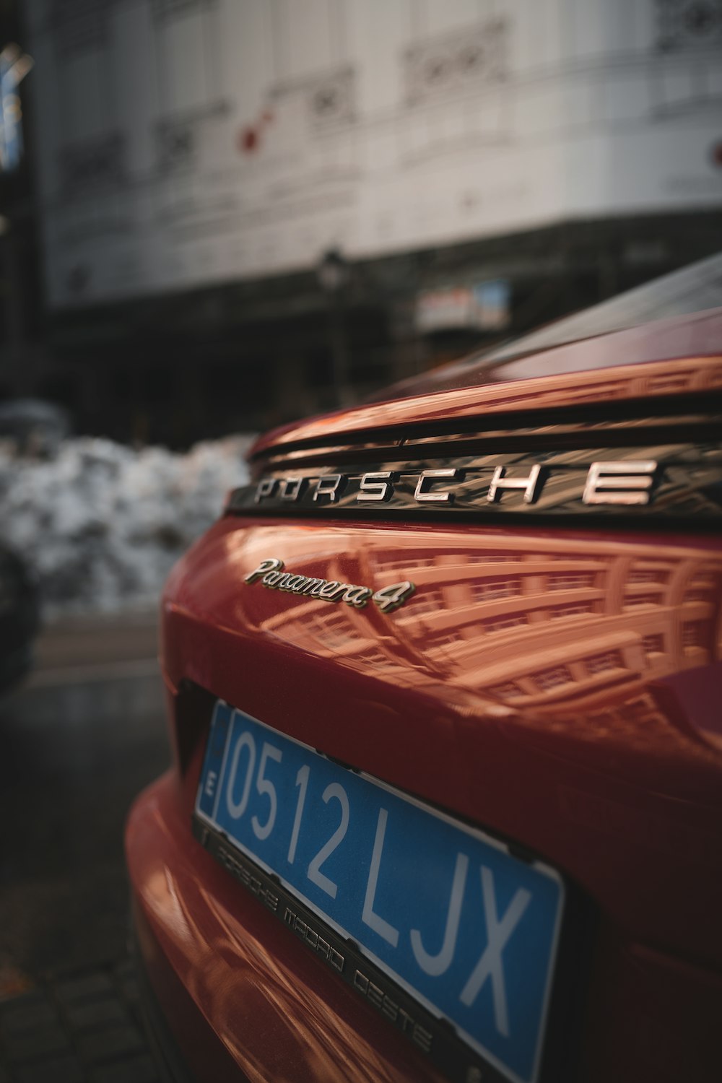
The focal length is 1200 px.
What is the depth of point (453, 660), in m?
0.76
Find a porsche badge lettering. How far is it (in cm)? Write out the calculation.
Position in the image: (451, 479)
Endpoints: (253, 495), (653, 479)
Span in pixels = sqrt((653 - 253)^2 + (495 - 479)^2) = 400 px
Actual span: about 29.0 cm
Depth = focal length * actual span / span in pixels = 1200 * 29.0 / 400 = 87.0 cm
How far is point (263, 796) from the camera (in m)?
0.95
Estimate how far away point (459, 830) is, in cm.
76.4
